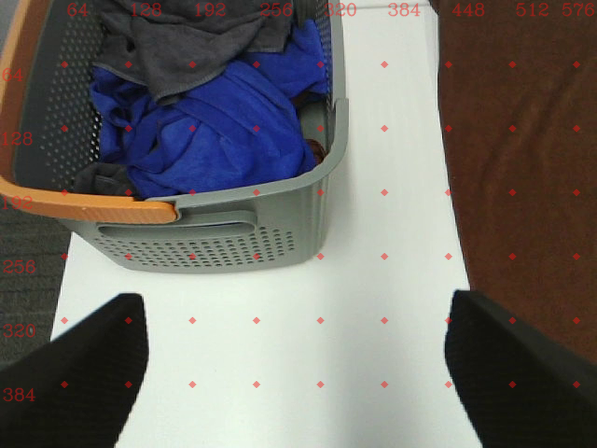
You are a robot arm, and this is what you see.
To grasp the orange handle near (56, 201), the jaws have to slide left.
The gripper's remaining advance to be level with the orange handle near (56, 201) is 7.3 in.
